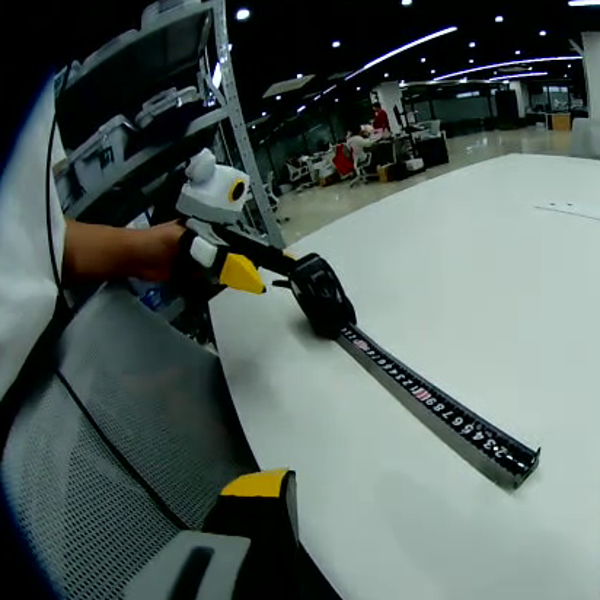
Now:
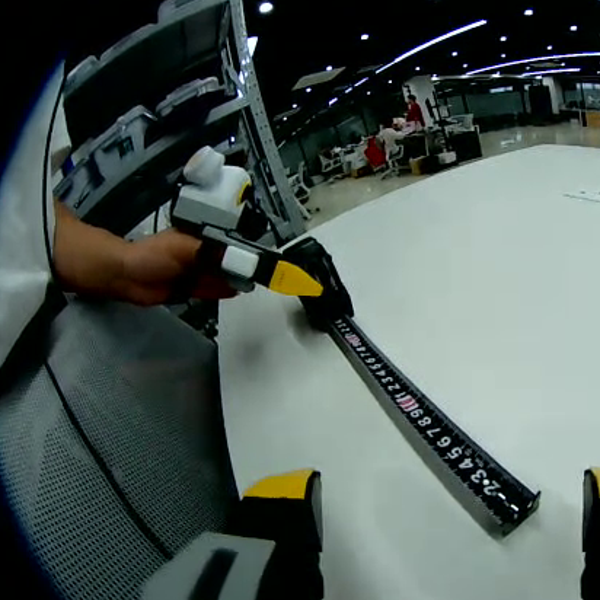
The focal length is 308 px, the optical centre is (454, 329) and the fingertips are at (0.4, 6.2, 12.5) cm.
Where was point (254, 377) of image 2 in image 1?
[265, 385]
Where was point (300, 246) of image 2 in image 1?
[307, 262]
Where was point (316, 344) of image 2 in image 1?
[324, 351]
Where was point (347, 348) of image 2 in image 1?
[357, 353]
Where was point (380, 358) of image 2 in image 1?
[390, 359]
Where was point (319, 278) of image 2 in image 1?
[327, 290]
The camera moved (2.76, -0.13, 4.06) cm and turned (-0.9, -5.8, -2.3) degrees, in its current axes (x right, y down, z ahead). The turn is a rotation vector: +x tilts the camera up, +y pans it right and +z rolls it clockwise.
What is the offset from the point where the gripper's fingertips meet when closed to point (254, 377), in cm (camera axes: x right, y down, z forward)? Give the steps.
Match in image 1: (265, 385)
Lens distortion: too large to triangulate
Depth by eye ≈ 26.4 cm
Right of the camera ≈ -20.5 cm
Down from the camera ≈ 4.9 cm
Offset = (right, down, depth) - fingertips = (-20.5, 4.9, 26.4) - (0.4, 6.2, 12.5) = (-20.9, -1.3, 13.9) cm
Between the fingers? no
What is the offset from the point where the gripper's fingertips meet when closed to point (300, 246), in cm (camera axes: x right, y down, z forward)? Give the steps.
Match in image 1: (307, 262)
Lens distortion: large, but it has little effect on this depth
Corrected for the turn = (307, 262) rotated by (0.9, 5.8, 2.3) degrees = (346, 255)
Shift in x = 346 - 300 = 46 px
Pixels from centre = 346 - 454 = -108 px
Depth = (focal length · move right - pixels from centre · move ahead) / shift = (308 · 2.76 - (-108) · 4.06) / 46 = (850.08 - (-438.48)) / 46 = 1288.56 / 46 = 28.0 cm
Right of the camera ≈ -15.8 cm
Down from the camera ≈ -8.5 cm
Offset = (right, down, depth) - fingertips = (-15.8, -8.5, 28.0) - (0.4, 6.2, 12.5) = (-16.2, -14.7, 15.5) cm
Between the fingers? no
